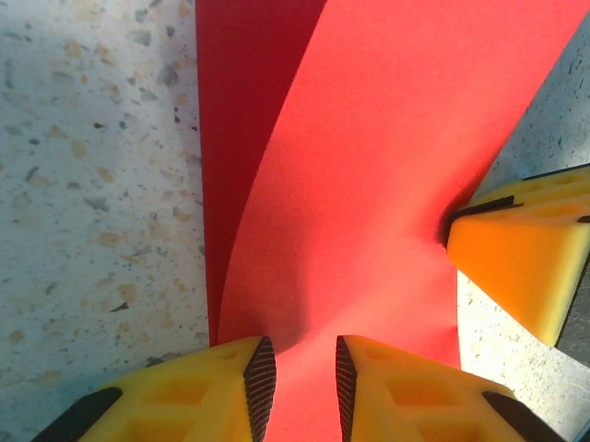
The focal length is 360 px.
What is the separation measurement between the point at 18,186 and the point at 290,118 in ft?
0.166

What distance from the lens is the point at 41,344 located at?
62mm

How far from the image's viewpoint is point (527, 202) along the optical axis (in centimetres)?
11.4

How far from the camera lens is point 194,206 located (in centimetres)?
7.3

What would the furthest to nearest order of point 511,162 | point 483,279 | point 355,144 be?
point 511,162
point 483,279
point 355,144

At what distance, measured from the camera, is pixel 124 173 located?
64mm

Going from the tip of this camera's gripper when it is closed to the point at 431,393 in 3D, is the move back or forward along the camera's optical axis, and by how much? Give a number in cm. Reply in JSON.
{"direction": "back", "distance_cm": 2.7}

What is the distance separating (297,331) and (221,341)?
0.022m

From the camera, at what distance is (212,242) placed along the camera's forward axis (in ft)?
0.249

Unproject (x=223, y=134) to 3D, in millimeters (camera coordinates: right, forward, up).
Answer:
(-14, 70, 17)

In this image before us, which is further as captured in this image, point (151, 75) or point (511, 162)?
point (511, 162)

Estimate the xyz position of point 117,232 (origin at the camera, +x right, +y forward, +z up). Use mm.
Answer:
(-33, 66, -2)

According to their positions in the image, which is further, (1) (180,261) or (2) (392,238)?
(2) (392,238)

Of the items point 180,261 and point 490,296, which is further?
point 490,296

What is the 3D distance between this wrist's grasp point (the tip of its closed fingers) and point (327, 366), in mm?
19

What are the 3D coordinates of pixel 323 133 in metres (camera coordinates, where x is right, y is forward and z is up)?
(0.006, 0.083, 0.020)

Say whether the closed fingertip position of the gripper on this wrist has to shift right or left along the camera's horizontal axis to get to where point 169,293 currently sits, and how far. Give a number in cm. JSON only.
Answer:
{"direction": "left", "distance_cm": 2.7}

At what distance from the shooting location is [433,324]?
0.135 metres

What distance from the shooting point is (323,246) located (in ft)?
0.302

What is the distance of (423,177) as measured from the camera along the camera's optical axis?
0.108 meters

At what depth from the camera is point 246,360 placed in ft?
0.240

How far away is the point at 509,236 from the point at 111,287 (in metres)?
0.101

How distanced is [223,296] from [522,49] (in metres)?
0.125

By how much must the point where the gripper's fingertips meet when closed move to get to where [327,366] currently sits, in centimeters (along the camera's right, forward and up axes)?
(0.8, 1.3, -0.9)

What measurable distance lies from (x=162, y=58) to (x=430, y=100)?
7.1cm

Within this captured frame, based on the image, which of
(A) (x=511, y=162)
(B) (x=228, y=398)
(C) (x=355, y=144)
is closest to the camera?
(B) (x=228, y=398)
